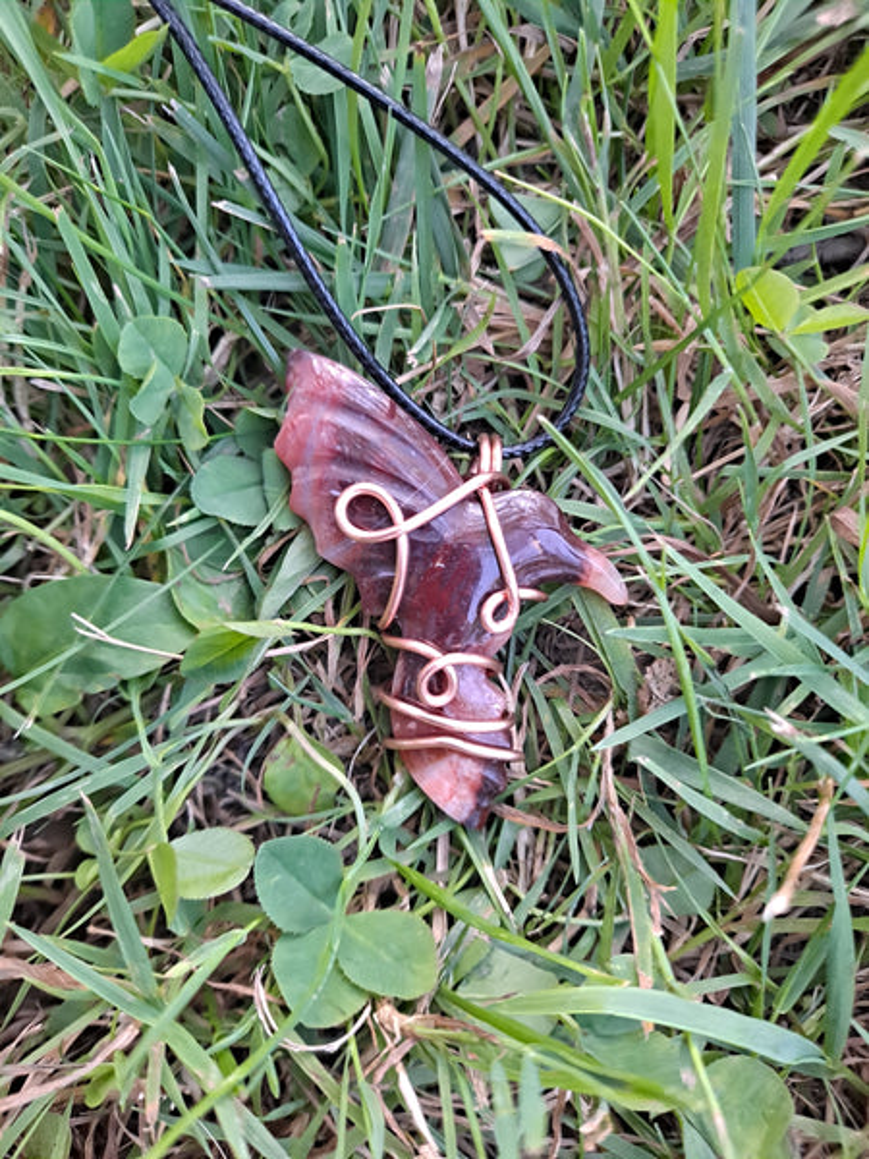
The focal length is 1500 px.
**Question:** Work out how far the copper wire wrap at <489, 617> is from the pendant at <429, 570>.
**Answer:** Approximately 0.9 centimeters.

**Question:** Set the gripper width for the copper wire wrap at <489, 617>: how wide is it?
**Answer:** Approximately 1.8 centimeters.

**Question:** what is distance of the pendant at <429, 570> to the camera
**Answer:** Approximately 16.3 centimeters.

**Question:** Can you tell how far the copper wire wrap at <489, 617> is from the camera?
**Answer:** Approximately 16.1 centimeters.

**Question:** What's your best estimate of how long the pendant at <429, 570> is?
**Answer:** Approximately 5.1 centimeters.

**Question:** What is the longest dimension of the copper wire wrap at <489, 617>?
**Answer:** Approximately 3.4 centimeters.

